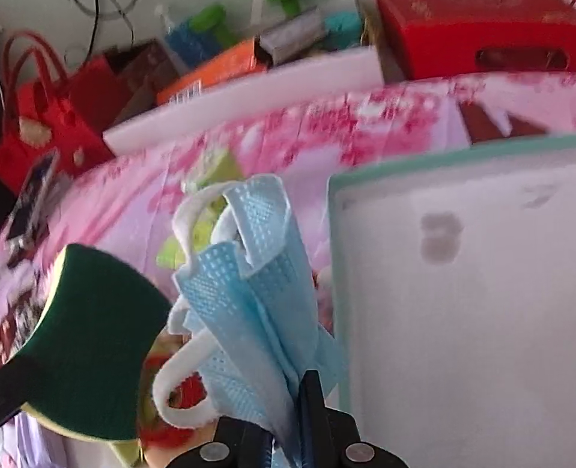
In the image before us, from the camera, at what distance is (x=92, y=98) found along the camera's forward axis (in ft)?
1.650

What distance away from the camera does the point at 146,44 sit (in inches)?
25.60

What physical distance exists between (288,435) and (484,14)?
1.791 feet

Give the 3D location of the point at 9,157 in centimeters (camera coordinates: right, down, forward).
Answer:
(-52.2, -16.6, 54.5)

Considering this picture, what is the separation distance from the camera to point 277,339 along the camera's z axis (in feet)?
0.310

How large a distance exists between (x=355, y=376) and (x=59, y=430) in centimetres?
15.8

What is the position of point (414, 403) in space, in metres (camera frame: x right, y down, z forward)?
(0.067, 0.087, 0.171)

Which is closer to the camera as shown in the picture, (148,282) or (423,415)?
(423,415)

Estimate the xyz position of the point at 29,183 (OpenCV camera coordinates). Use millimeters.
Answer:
(-417, -97, 492)

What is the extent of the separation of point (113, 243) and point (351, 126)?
0.893ft

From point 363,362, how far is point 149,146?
0.453m

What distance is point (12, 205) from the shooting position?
2.062 feet

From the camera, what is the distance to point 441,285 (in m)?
0.211

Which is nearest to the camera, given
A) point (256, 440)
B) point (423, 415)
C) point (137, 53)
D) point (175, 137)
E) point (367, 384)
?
point (256, 440)

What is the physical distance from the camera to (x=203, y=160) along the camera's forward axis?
0.929 ft

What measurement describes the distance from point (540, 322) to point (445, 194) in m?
0.119

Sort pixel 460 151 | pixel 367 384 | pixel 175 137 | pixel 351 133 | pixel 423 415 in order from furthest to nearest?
pixel 175 137 → pixel 351 133 → pixel 460 151 → pixel 367 384 → pixel 423 415

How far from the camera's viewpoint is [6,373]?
4.49 inches

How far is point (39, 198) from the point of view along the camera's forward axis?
46.0cm

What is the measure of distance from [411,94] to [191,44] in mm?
473

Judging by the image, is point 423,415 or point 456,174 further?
point 456,174

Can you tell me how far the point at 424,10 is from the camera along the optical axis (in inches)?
17.23

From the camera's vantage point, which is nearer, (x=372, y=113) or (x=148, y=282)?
(x=148, y=282)
